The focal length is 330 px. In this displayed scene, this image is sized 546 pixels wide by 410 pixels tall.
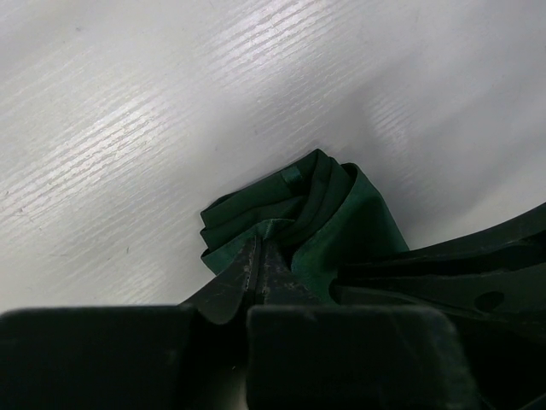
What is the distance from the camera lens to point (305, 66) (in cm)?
15.7

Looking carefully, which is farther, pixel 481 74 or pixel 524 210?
pixel 524 210

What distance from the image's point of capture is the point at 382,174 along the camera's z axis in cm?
18.1

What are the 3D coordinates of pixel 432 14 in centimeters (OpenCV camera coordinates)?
(7.7, -9.5, 16.2)

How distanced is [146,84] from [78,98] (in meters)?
0.03

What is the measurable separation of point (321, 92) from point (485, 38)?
93mm

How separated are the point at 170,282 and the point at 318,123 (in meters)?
0.11

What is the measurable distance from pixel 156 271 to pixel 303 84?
0.12 meters

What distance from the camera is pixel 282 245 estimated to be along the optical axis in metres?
0.16

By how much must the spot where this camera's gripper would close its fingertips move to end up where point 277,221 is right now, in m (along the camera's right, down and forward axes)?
(0.007, -0.011, 0.006)

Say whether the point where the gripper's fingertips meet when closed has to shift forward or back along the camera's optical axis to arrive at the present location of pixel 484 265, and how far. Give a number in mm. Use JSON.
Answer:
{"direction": "back", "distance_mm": 37}

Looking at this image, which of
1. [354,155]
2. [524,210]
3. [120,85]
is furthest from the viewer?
[524,210]

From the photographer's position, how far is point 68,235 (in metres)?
0.16

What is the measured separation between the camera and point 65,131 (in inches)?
5.69

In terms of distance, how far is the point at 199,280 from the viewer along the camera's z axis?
0.18 m

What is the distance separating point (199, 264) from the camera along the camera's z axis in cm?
17.5

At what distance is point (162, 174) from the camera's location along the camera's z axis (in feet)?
0.52

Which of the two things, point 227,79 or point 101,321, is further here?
point 227,79

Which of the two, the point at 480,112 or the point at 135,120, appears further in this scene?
the point at 480,112

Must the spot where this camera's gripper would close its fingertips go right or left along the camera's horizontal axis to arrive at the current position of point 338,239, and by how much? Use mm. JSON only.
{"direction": "right", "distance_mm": 36}

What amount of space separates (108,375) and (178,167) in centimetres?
13.7

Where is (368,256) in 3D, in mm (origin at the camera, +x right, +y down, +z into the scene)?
(48, 24, 170)

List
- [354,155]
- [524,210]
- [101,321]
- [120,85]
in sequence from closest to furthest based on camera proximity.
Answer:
[101,321], [120,85], [354,155], [524,210]

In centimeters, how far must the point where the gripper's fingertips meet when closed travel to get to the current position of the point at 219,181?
4.0

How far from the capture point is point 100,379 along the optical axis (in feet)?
0.10

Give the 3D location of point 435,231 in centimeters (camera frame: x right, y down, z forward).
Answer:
(9.6, 1.3, 20.0)

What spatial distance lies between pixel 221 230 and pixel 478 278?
10.8 cm
